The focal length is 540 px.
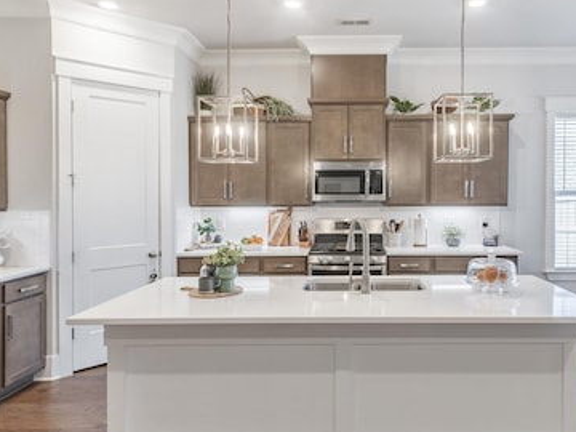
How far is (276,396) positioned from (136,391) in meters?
0.68

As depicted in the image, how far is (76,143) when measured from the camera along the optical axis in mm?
4518

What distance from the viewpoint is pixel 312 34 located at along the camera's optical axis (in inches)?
202

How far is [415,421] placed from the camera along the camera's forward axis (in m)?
2.64

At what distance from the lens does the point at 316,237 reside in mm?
5587

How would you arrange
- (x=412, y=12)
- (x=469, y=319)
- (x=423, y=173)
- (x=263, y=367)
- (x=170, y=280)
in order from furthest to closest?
(x=423, y=173)
(x=412, y=12)
(x=170, y=280)
(x=263, y=367)
(x=469, y=319)

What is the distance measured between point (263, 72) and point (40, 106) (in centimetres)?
228

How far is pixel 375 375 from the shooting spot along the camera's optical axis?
2660 mm

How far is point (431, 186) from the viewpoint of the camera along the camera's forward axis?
17.4 ft

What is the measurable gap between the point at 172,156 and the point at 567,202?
13.4ft

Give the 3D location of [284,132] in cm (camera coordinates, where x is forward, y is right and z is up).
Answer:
(548, -2, 86)

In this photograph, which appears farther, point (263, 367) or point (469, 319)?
point (263, 367)

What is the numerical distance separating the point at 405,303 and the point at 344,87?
3.17 metres

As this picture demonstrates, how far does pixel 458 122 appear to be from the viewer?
2.93m

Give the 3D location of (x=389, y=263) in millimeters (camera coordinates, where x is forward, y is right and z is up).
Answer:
(5048, 986, -452)

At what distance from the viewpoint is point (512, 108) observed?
5.47 meters

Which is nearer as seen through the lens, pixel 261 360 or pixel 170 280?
pixel 261 360

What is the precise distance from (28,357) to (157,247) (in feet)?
4.30

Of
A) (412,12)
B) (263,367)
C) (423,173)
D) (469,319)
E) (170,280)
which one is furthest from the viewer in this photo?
(423,173)

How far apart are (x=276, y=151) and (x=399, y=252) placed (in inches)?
63.7

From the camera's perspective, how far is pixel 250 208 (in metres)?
5.83

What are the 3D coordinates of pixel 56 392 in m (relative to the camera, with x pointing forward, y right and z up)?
(4.15, -1.65, -1.28)
